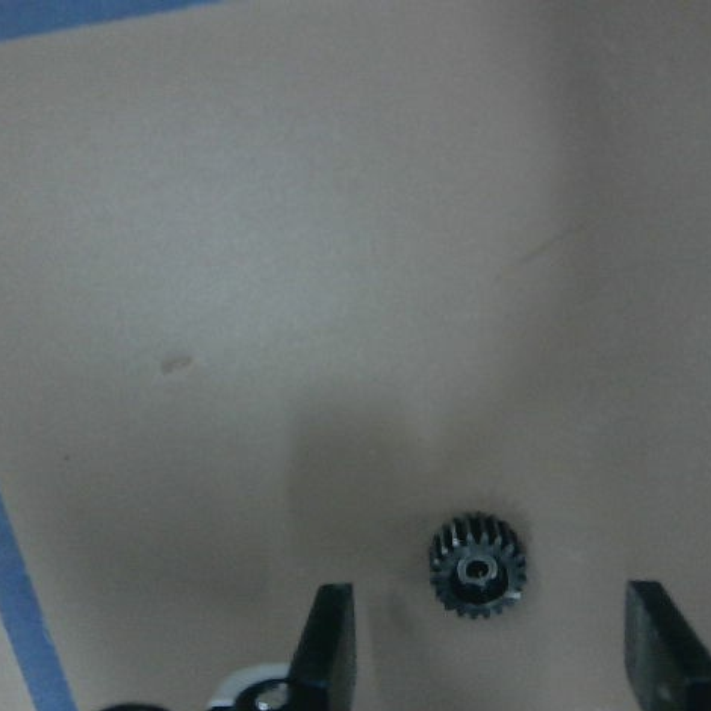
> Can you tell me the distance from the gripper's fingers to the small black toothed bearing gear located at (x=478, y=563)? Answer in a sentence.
From the fingertips, the distance to the small black toothed bearing gear located at (x=478, y=563) comes to 1.2 cm.
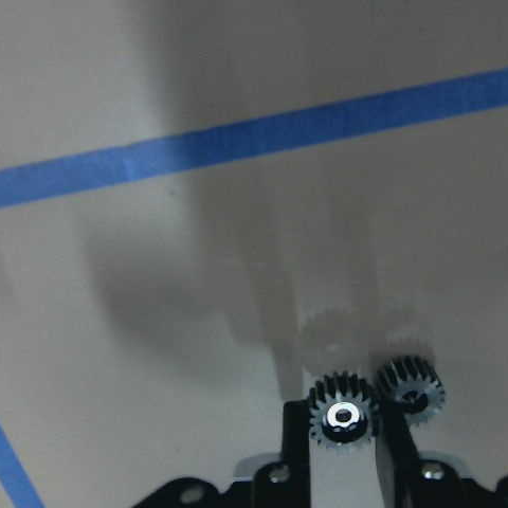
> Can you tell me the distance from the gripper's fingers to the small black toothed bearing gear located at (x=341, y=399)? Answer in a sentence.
From the fingertips, the distance to the small black toothed bearing gear located at (x=341, y=399) comes to 1.6 cm.
